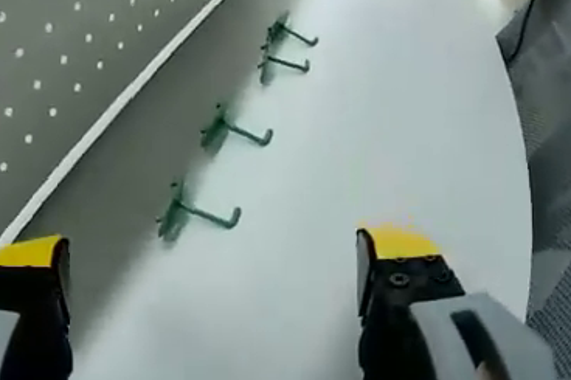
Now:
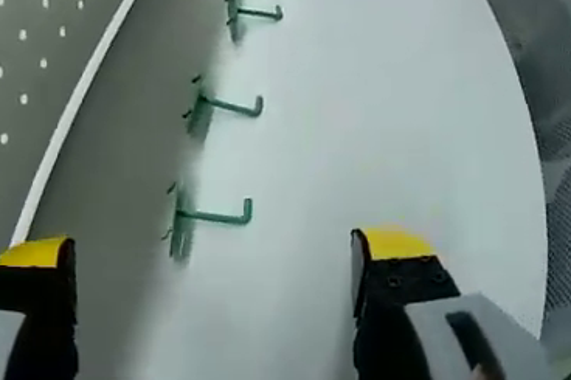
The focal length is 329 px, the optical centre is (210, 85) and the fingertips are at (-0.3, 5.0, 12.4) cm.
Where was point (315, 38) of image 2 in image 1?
[338, 90]
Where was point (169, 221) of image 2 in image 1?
[166, 208]
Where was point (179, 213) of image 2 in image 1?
[177, 204]
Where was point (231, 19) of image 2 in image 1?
[263, 64]
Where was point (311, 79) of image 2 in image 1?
[320, 124]
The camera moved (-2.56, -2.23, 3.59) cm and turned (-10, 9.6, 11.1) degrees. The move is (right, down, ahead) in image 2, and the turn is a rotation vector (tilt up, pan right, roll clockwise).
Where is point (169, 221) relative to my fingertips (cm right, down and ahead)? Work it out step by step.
Same point in image 1: (166, 208)
Lens distortion: small
Corrected for the turn = (166, 208) rotated by (10, -9.6, -11.1) degrees = (131, 160)
Disparity in y = 160 − 221 = -61 px
Pixels from centre = 160 − 85 = 75 px
Depth = (focal length × move down − pixels from centre × move ahead) / disparity = (329 × (-2.23) − 75 × 3.59) / (-61) = (-733.67 − 269.25) / (-61) = -1002.92 / (-61) = 16.4 cm
Right of the camera ≈ -2.2 cm
Down from the camera ≈ 7.2 cm
Offset = (right, down, depth) − fingertips = (-2.2, 7.2, 16.4) − (-0.3, 5.0, 12.4) = (-1.9, 2.2, 4.0) cm
If I closed now, would that point be between the fingertips? no
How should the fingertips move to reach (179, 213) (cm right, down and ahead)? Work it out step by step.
Same point in image 1: (177, 204)
Lens distortion: small
Corrected for the turn = (177, 204) rotated by (10, -9.6, -11.1) degrees = (141, 154)
Disparity in y = 154 − 213 = -59 px
Pixels from centre = 154 − 85 = 69 px
Depth = (focal length × move down − pixels from centre × move ahead) / disparity = (329 × (-2.23) − 69 × 3.59) / (-59) = (-733.67 − 247.71) / (-59) = -981.38 / (-59) = 16.6 cm
Right of the camera ≈ -1.7 cm
Down from the camera ≈ 6.8 cm
Offset = (right, down, depth) − fingertips = (-1.7, 6.8, 16.6) − (-0.3, 5.0, 12.4) = (-1.4, 1.8, 4.2) cm
If I closed now, would that point be between the fingertips? no
